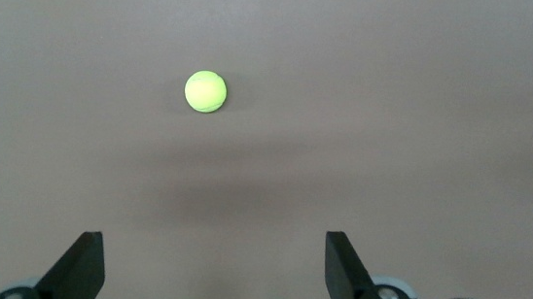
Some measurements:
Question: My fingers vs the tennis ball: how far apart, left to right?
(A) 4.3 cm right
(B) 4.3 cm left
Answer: (B)

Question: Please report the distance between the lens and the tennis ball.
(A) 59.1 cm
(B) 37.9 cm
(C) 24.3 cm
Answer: (A)

